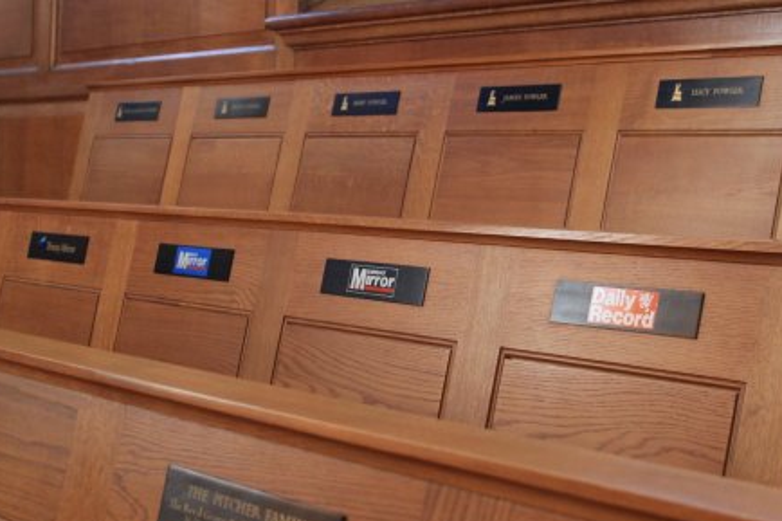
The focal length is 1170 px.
> The recessed wood panel seen at x=617, y=411 — depth, in centimetres? Round it.
117
